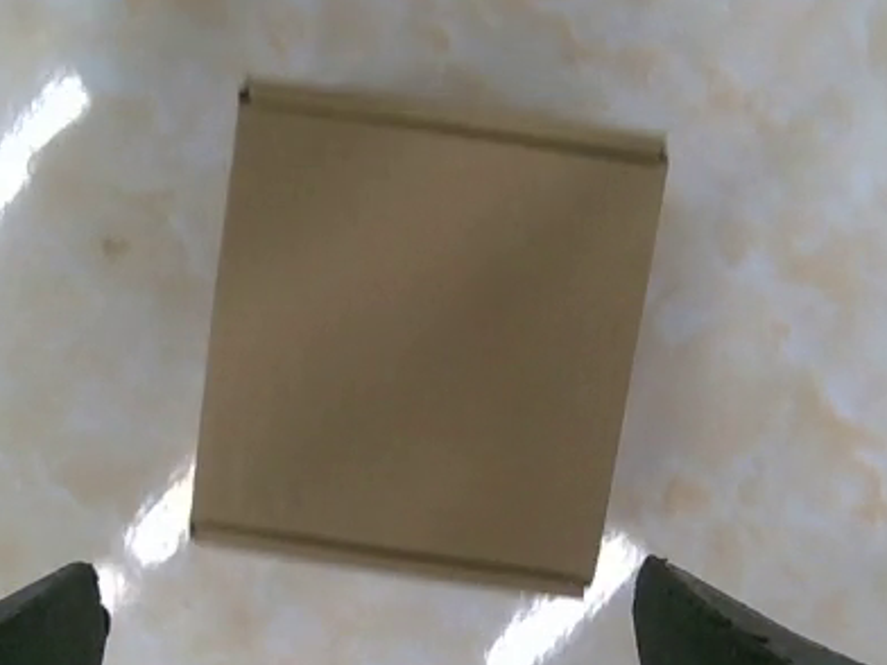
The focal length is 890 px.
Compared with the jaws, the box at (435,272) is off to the right.
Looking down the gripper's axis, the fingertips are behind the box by 3 in.
